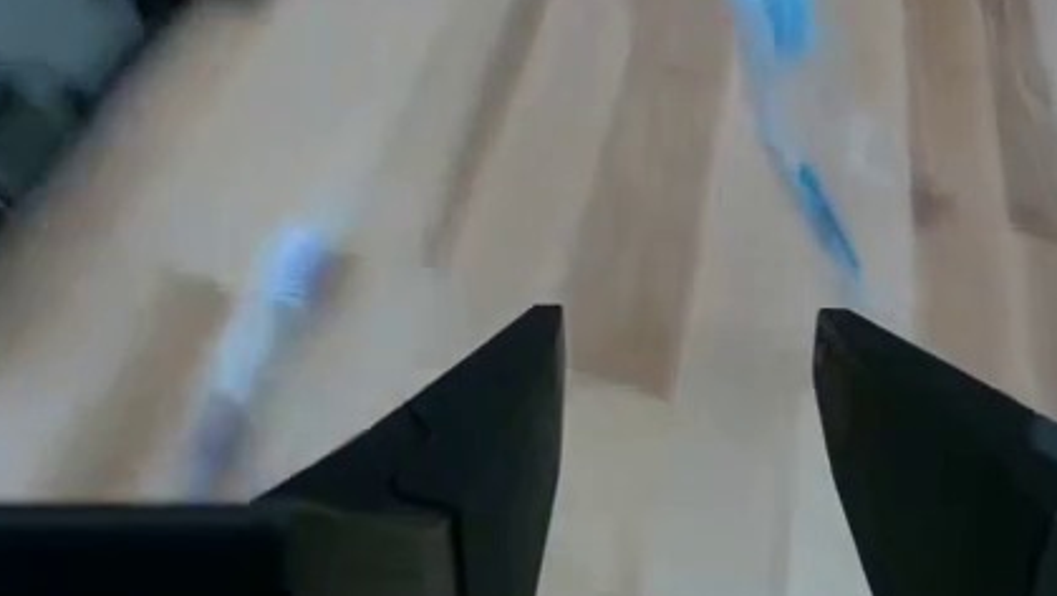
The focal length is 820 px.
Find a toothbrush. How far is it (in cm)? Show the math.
Position in the image: (273, 309)
Opposite edges: (189, 470), (316, 228)
Size in the image = sqrt((316 - 189)**2 + (470 - 228)**2) = 273 px
True size ~ 8.6 cm
Distance from the camera = focal length * true size / size in the image = 820 * 8.6 / 273 = 25.8 cm
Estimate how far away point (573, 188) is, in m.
0.33
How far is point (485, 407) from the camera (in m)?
0.07
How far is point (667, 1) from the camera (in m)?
0.41
